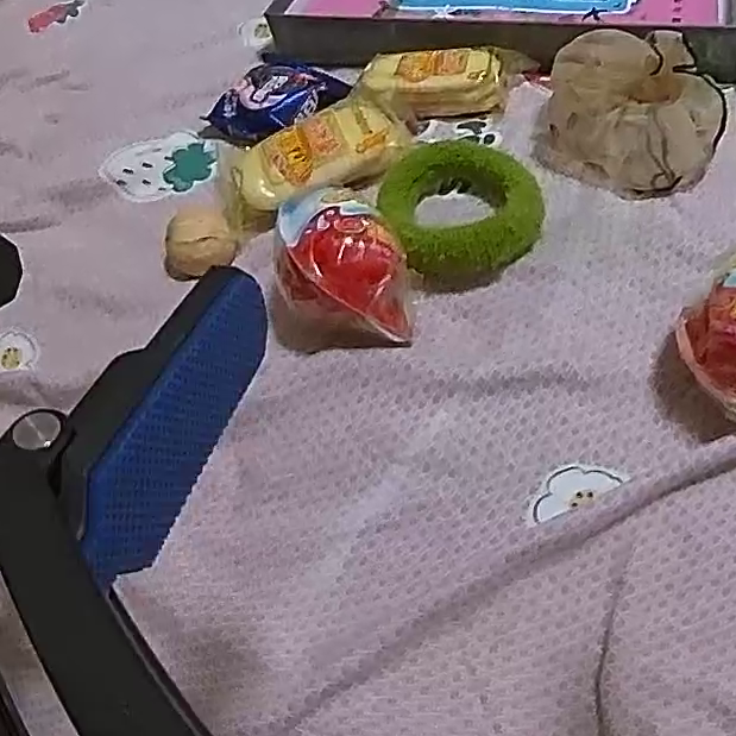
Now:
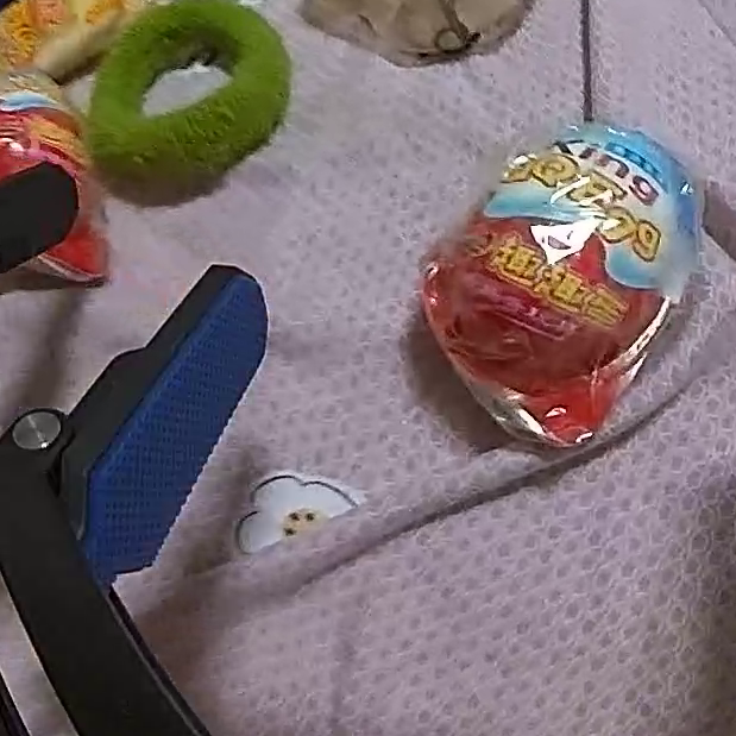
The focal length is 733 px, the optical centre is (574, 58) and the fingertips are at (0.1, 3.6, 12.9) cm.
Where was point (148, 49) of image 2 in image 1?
[417, 178]
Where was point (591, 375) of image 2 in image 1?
out of view
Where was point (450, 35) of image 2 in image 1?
[661, 178]
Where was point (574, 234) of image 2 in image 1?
out of view
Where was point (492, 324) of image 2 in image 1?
[732, 351]
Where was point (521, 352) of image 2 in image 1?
out of view
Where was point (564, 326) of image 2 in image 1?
out of view
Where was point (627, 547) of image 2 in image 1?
out of view
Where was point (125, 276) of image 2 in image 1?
[424, 341]
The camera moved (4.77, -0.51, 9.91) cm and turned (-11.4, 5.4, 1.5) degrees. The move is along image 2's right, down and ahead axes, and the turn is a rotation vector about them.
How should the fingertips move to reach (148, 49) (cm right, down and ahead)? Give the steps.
Same point in image 1: (417, 178)
Lens distortion: too large to triangulate
Depth by eye ≈ 22.7 cm
Right of the camera ≈ -15.0 cm
Down from the camera ≈ -0.3 cm
Offset = (right, down, depth) - fingertips = (-15.0, -0.3, 22.7) - (0.1, 3.6, 12.9) = (-15.1, -3.9, 9.8) cm
Is that point where the fingertips would close? no
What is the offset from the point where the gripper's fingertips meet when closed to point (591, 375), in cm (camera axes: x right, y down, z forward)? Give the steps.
Same point in image 1: out of view, so can't triangulate
Depth by eye ≈ 14.1 cm
Right of the camera ≈ 0.4 cm
Down from the camera ≈ 6.5 cm
Offset = (right, down, depth) - fingertips = (0.4, 6.5, 14.1) - (0.1, 3.6, 12.9) = (0.3, 2.9, 1.2) cm
Is that point where the fingertips would close? no
